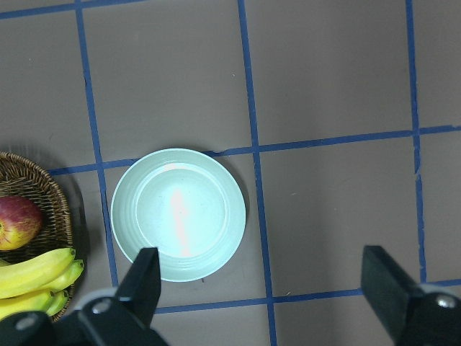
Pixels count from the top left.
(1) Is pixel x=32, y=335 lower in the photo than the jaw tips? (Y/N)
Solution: Y
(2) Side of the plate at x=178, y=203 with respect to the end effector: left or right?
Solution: Left
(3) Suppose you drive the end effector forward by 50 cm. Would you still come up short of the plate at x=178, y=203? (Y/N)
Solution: N
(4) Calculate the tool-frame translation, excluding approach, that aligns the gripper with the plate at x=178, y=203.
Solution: Left 10.7 cm, down 8.1 cm
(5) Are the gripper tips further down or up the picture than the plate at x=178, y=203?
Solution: Down
